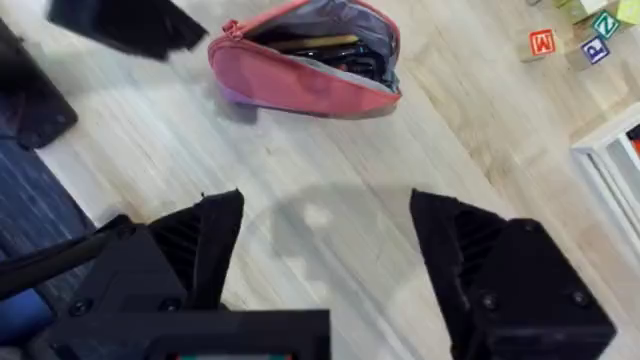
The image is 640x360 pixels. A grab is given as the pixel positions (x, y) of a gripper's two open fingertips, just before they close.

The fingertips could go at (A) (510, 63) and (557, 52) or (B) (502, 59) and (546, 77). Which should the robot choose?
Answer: A

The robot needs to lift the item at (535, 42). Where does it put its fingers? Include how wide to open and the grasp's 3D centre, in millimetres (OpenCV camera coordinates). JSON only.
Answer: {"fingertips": [[507, 53], [556, 40]], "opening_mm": 68, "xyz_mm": [273, -168, 481]}

